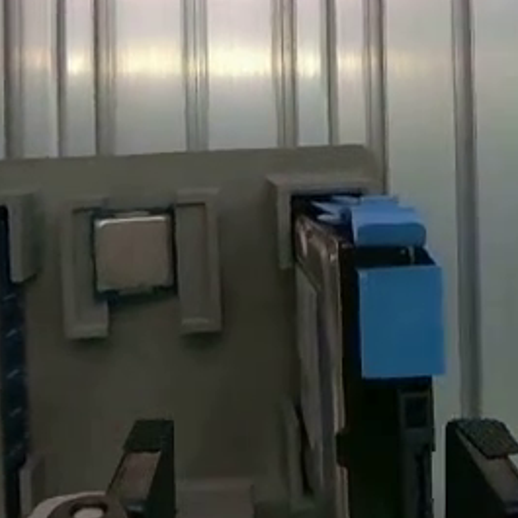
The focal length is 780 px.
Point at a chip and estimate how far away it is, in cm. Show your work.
Location: (133, 253)
Opposite edges: (130, 214), (136, 294)
Span in the image = sqrt((136 - 130)**2 + (294 - 214)**2) = 80 px
Actual span ~ 3.3 cm
Depth = focal length * actual span / span in the image = 780 * 3.3 / 80 = 32.2 cm
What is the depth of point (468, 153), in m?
0.351
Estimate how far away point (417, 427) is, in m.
0.188
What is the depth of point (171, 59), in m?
0.344
